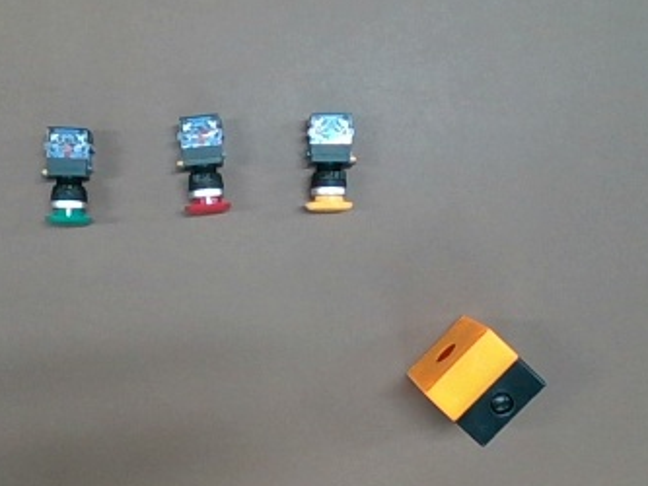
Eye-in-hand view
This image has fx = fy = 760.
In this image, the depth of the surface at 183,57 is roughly 629 millimeters.
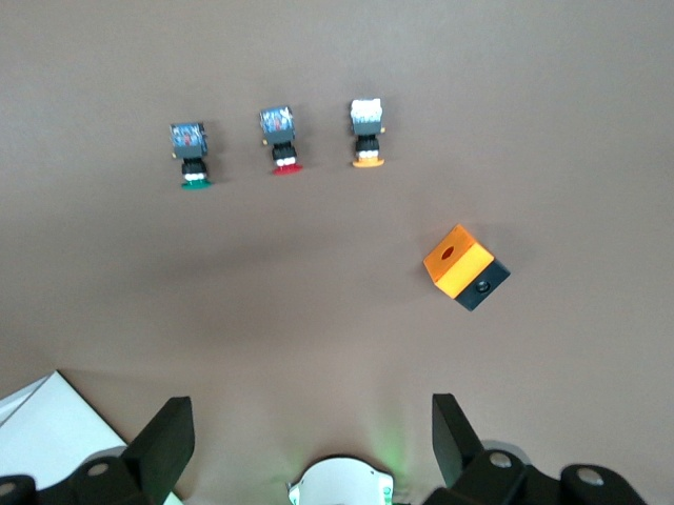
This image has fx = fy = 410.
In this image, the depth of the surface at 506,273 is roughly 499 millimeters.
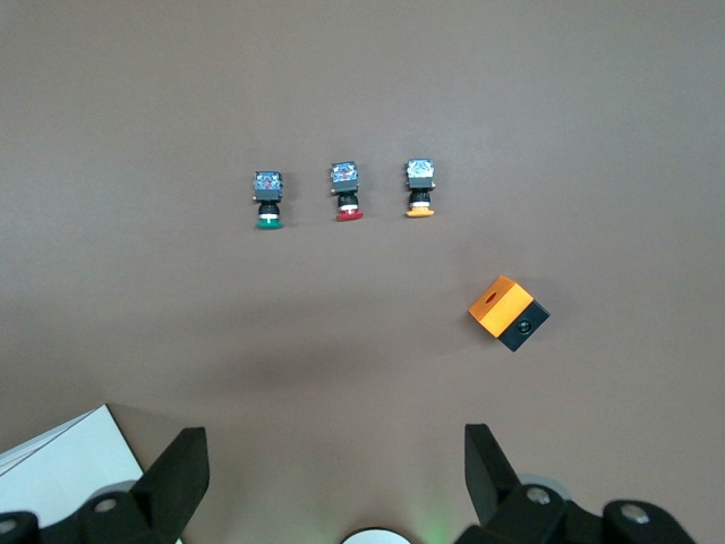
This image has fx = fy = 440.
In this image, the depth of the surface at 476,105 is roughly 614 millimeters.
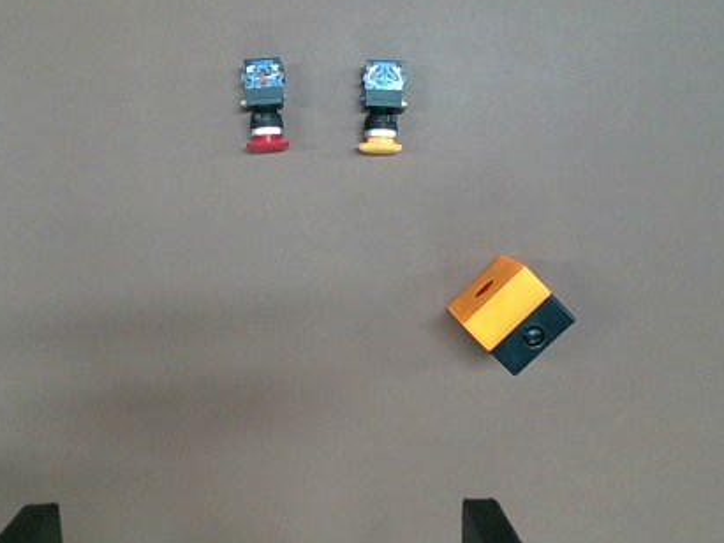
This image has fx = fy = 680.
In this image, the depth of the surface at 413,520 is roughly 685 millimeters.
